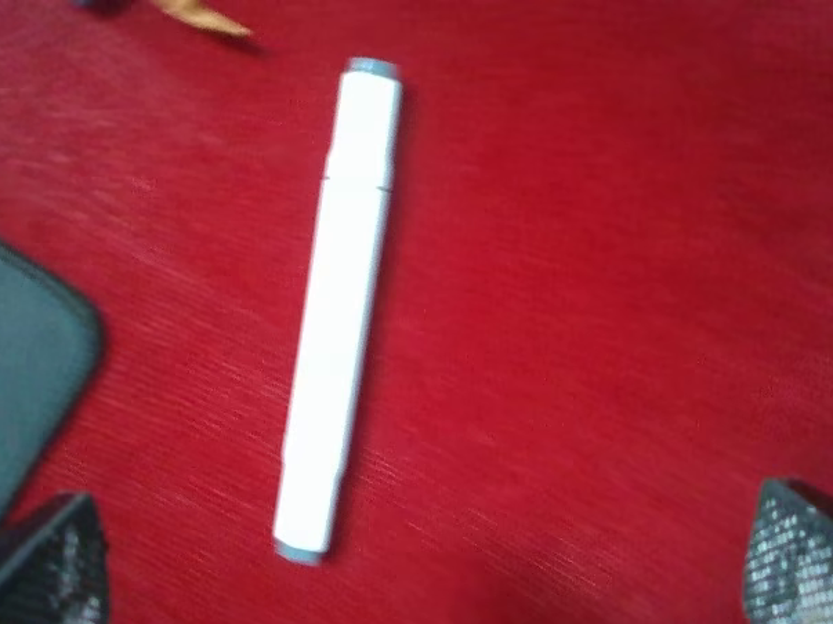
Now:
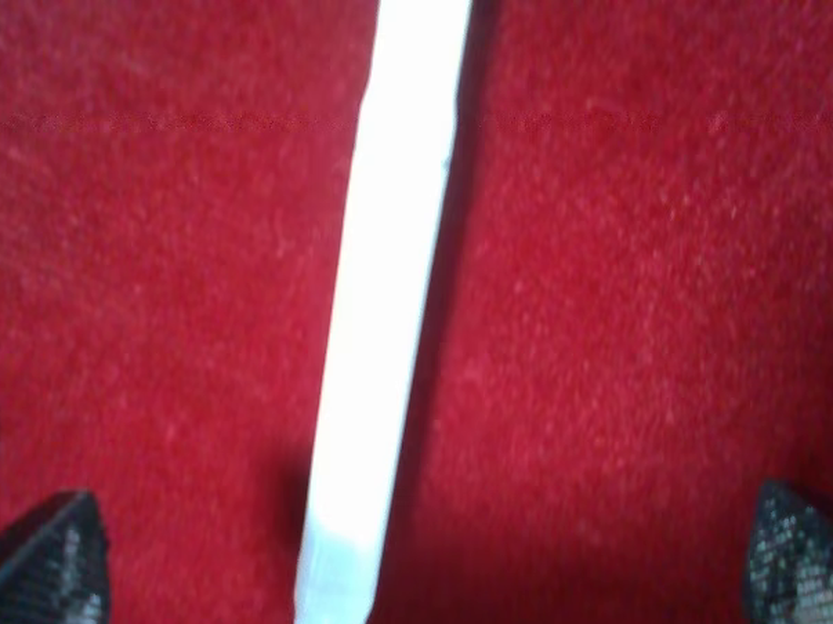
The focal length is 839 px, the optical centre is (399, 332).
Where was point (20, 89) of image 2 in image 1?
[153, 151]
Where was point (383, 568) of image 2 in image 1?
[344, 461]
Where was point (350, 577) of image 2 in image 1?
[321, 454]
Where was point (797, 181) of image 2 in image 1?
[593, 220]
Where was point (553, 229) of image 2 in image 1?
[452, 242]
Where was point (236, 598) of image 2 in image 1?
[247, 479]
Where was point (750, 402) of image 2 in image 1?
[576, 356]
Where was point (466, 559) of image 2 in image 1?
[398, 458]
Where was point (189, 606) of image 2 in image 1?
[216, 484]
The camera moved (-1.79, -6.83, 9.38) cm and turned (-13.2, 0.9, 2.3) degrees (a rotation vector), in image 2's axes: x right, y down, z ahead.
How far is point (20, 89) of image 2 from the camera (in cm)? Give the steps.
Match in image 1: (153, 151)
Lens distortion: small
Corrected for the turn = (153, 151) rotated by (13.2, -0.9, -2.3) degrees = (106, -56)
Disparity in y = -56 − 89 = -145 px
Pixels from centre = -56 − 332 = -388 px
Depth = (focal length × move down − pixels from centre × move ahead) / disparity = (839 × (-6.83) − (-388) × 9.38) / (-145) = (-5730.37 − (-3639.44)) / (-145) = -2090.93 / (-145) = 14.4 cm
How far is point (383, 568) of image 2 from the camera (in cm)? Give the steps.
Match in image 1: (344, 461)
Lens distortion: small
Corrected for the turn = (344, 461) rotated by (13.2, -0.9, -2.3) degrees = (333, 269)
Disparity in y = 269 − 568 = -299 px
Pixels from centre = 269 − 332 = -63 px
Depth = (focal length × move down − pixels from centre × move ahead) / disparity = (839 × (-6.83) − (-63) × 9.38) / (-299) = (-5730.37 − (-590.94)) / (-299) = -5139.43 / (-299) = 17.2 cm
